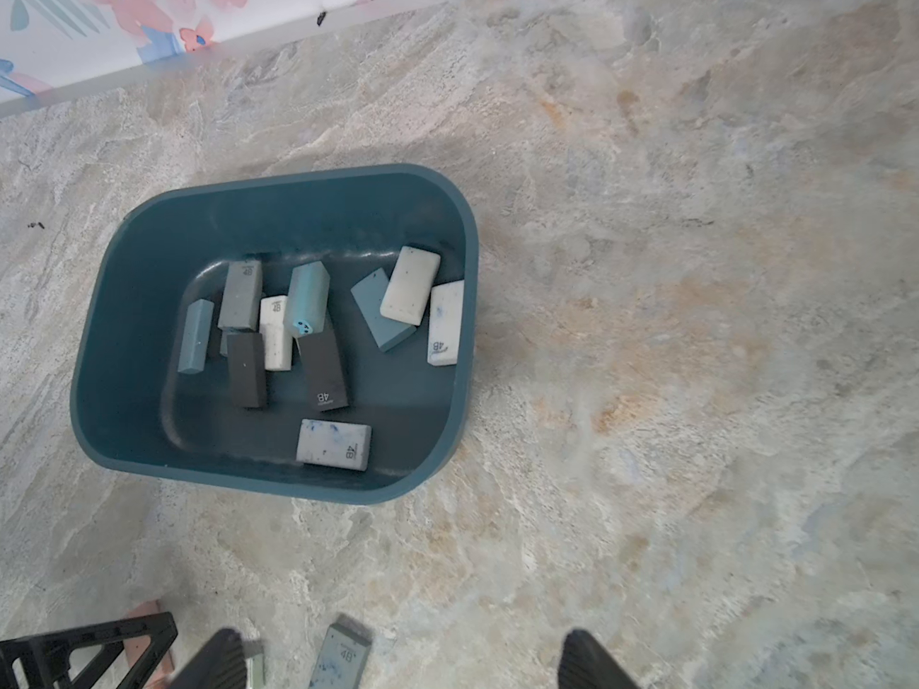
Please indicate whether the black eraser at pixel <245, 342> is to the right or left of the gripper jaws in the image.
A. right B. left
B.

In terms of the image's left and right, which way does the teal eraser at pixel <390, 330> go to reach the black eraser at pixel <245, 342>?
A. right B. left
B.

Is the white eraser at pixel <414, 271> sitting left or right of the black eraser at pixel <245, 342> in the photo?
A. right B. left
A.

